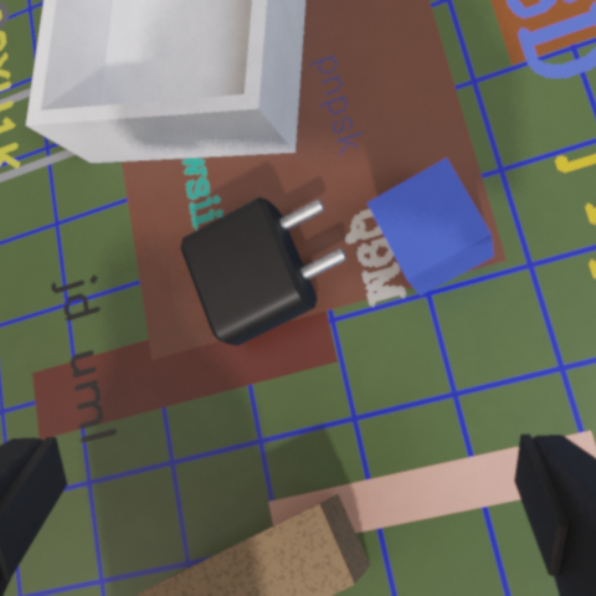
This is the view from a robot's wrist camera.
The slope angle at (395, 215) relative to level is 0 degrees.
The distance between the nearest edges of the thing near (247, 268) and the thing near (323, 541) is 58 mm.
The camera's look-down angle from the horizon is 68 degrees.
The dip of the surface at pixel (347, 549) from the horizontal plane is 89 degrees.
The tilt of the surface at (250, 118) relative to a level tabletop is 90 degrees.
